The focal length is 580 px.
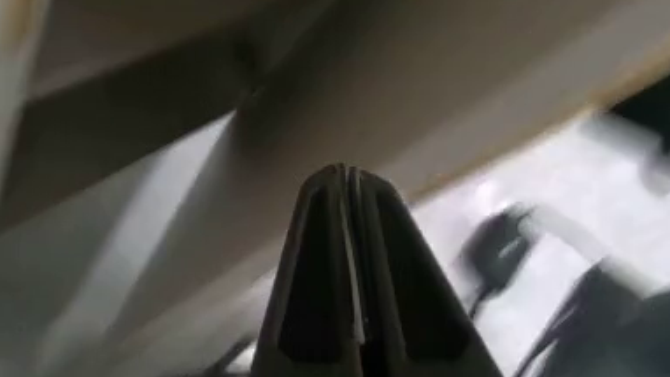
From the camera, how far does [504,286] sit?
1112 mm

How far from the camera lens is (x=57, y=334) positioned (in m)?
0.654

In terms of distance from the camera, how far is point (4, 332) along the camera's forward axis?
2.028ft

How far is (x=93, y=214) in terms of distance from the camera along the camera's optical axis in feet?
2.399

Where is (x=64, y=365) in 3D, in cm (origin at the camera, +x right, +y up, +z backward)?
(-31.9, -20.8, -64.7)

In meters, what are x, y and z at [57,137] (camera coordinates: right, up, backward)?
(-0.294, 0.054, -0.593)

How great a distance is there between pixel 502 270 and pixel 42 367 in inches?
32.31

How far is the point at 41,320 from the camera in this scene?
2.126 ft

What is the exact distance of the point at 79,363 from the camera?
0.659m

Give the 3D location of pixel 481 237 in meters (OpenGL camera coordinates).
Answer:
(0.286, -0.097, -1.134)

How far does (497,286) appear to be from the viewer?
1.102 m

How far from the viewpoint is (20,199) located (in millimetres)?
556

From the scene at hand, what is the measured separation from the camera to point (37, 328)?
2.107 feet
